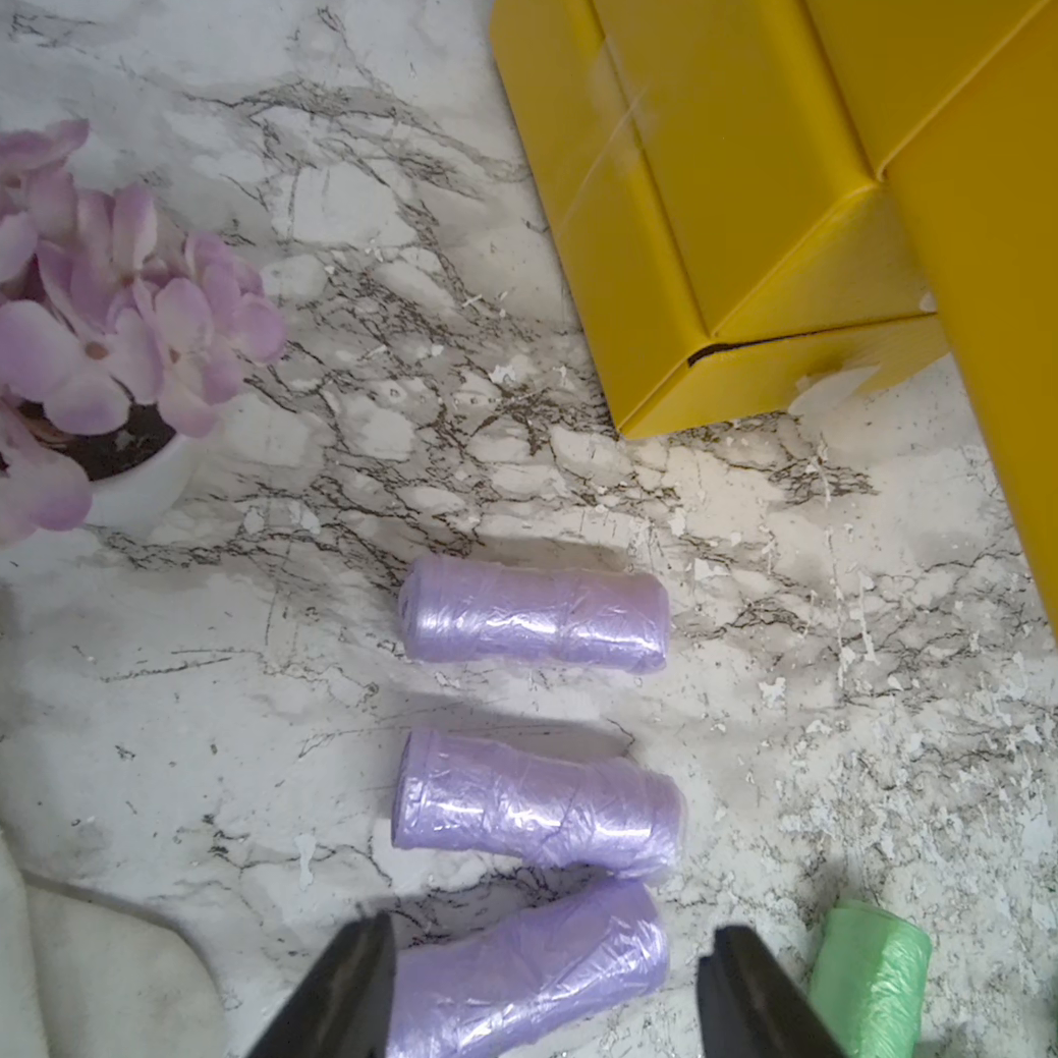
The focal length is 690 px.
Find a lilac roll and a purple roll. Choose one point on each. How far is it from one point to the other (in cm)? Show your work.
Lilac roll: pixel (500, 798), depth ~ 22.6 cm
Purple roll: pixel (574, 955), depth ~ 22.3 cm
Difference across the image ~ 5.3 cm
Depth difference = 22.6 - 22.3 = 0.3 cm
Straight-line distance = sqrt(difference across the image**2 + depth difference**2) = sqrt(5.3**2 + 0.3**2) = 5.3 cm
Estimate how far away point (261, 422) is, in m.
0.260
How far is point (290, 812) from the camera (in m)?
0.231
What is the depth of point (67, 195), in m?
0.150
